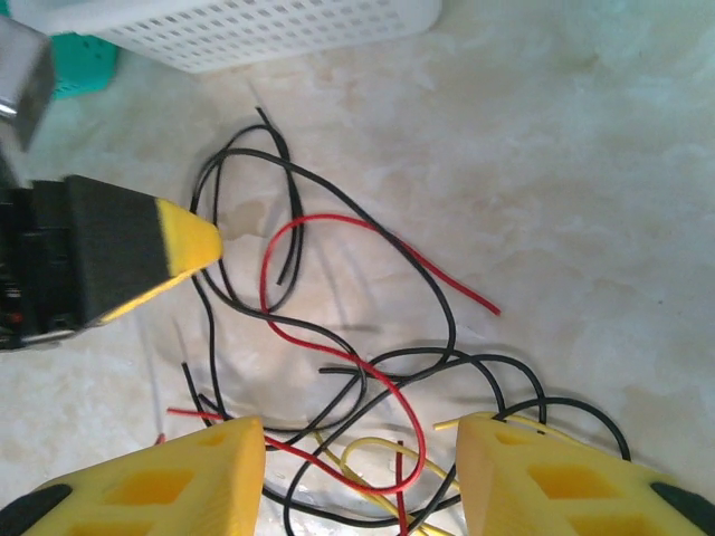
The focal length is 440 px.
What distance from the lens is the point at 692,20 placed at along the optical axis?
21.2 cm

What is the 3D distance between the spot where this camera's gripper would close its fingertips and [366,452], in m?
0.15

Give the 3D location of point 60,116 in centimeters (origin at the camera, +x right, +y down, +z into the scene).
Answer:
(-26.4, -13.9, 38.6)

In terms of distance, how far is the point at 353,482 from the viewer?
0.694 ft

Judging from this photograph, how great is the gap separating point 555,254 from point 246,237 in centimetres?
18.5

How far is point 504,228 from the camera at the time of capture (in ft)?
0.74

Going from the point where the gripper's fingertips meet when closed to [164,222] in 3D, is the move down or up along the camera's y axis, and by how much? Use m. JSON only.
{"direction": "up", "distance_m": 0.057}

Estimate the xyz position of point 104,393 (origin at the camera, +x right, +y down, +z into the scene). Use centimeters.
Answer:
(-17.9, 8.6, 30.8)

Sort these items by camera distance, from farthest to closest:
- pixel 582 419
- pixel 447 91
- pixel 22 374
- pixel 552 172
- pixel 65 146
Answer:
pixel 65 146 → pixel 22 374 → pixel 447 91 → pixel 552 172 → pixel 582 419

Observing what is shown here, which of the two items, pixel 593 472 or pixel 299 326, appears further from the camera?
pixel 299 326

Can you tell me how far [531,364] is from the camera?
8.29 inches

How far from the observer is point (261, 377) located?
264mm

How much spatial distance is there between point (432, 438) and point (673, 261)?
13.9 cm

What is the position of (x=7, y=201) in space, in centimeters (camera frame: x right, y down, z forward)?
(-11.9, -2.4, 14.7)

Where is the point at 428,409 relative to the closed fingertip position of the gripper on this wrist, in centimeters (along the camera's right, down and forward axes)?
(3.5, 3.4, 13.1)

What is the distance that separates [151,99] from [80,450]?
0.877 feet

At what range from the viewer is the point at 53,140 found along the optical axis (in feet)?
1.26

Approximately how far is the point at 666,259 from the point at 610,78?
0.315ft

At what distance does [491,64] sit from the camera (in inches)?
9.69

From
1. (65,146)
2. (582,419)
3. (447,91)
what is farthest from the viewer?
(65,146)

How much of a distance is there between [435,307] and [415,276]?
2.0cm

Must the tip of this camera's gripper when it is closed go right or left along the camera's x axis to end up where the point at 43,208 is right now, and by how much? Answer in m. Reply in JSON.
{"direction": "left", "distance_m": 0.122}

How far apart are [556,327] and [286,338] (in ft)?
0.48

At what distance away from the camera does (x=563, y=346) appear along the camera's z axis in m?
0.21

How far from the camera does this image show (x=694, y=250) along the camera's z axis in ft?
0.64

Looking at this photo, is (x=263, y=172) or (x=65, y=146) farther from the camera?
(x=65, y=146)

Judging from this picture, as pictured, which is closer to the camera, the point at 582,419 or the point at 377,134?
the point at 582,419
